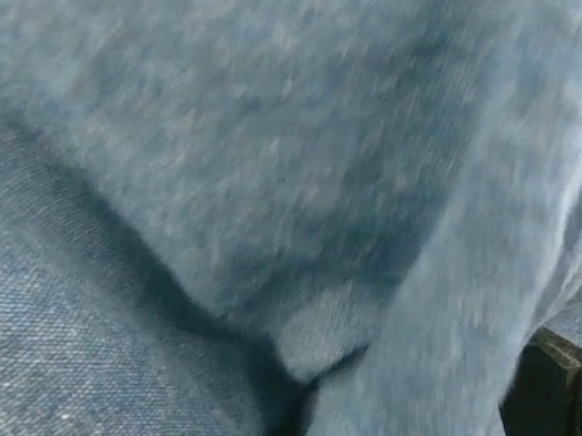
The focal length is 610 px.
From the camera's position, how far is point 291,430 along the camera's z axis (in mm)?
105

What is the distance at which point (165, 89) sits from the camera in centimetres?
8.7

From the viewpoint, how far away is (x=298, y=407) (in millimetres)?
106

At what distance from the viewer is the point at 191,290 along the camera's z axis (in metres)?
0.094

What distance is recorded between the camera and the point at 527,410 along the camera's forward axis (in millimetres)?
115

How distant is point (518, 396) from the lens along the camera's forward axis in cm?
12.0

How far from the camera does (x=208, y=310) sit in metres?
0.096

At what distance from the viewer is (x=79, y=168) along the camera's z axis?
0.086 m
